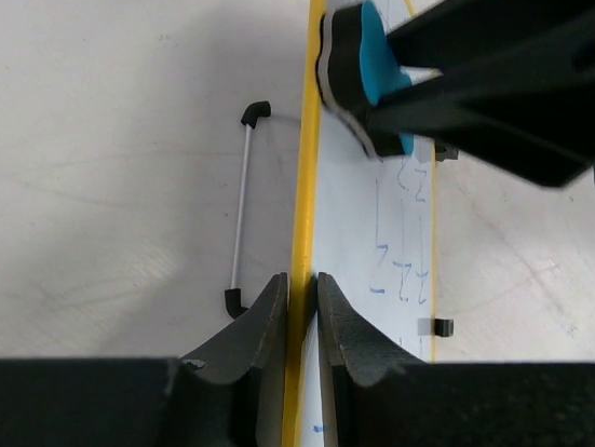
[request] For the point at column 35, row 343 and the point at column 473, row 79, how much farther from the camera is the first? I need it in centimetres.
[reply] 10.5 centimeters
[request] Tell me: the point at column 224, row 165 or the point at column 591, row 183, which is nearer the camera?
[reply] the point at column 224, row 165
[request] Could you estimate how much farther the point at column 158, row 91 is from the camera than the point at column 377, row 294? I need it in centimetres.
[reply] 7.1 centimeters
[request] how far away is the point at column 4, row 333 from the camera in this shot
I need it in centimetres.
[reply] 23.8 centimeters
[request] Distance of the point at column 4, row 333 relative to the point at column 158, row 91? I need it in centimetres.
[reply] 17.5 centimeters
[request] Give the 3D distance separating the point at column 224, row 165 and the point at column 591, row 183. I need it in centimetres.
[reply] 39.2 centimeters
